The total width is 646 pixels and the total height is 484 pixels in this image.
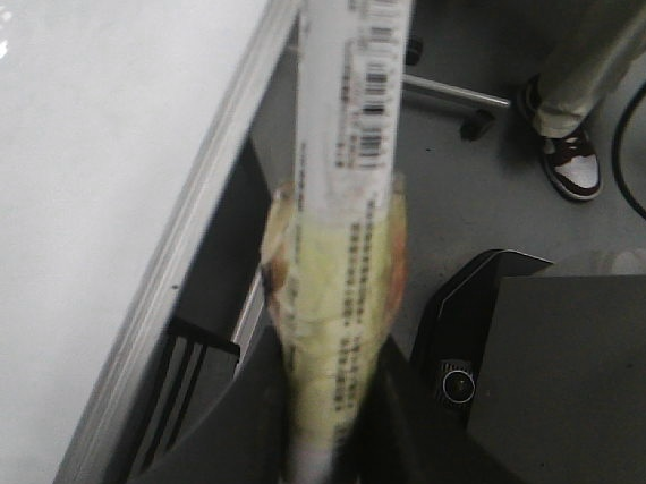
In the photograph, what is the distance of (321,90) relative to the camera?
80 mm

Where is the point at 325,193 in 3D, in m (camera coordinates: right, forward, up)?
(0.000, 0.085, 0.007)

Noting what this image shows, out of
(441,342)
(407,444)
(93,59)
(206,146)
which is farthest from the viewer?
(441,342)

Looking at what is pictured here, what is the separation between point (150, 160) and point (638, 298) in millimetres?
516

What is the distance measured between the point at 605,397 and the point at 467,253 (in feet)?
1.860

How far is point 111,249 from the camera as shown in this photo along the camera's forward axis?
0.241m

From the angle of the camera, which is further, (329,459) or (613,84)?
(613,84)

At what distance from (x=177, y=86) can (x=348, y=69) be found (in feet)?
0.655

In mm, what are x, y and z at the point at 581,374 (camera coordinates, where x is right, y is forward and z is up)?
(279, 614, -142)

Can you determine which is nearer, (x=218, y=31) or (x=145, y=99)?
(x=145, y=99)

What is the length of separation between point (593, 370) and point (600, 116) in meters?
0.779

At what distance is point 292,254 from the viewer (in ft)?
0.303

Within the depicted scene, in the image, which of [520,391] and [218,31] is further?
[520,391]

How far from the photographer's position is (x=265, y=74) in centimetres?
28.8

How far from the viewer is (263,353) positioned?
10.1cm

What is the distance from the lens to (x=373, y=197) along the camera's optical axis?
0.086 metres

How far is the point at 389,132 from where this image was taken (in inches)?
3.26

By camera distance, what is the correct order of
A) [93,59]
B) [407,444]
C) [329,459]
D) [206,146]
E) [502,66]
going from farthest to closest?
[502,66] → [206,146] → [93,59] → [329,459] → [407,444]

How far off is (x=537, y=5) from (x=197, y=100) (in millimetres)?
1229

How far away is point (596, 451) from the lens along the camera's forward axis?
0.555m

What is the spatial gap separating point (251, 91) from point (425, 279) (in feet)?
2.853

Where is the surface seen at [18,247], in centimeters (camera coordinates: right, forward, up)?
(-11.5, 21.5, -0.2)

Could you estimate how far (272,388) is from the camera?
8.9 cm
